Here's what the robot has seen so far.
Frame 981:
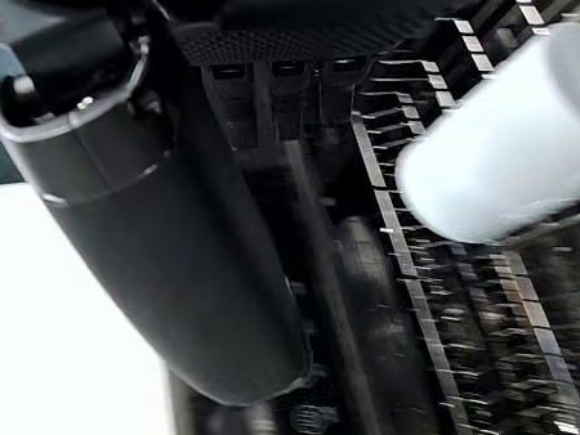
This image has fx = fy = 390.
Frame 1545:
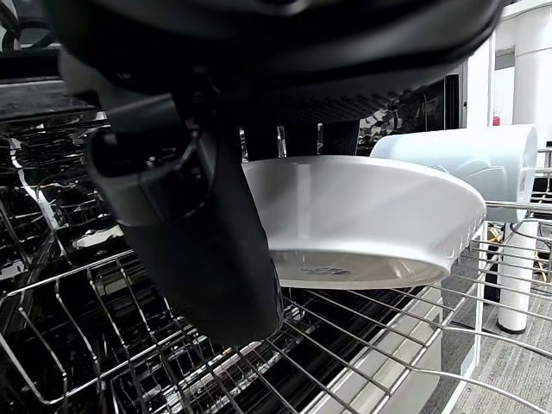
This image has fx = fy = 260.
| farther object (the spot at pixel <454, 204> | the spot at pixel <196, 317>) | spot at pixel <454, 204> |
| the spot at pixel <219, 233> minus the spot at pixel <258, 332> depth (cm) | -2.9 |
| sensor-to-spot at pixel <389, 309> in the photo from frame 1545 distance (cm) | 29.1 |
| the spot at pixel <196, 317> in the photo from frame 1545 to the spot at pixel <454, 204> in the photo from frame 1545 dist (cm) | 10.0 |
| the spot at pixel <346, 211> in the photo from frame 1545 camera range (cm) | 9.0 |
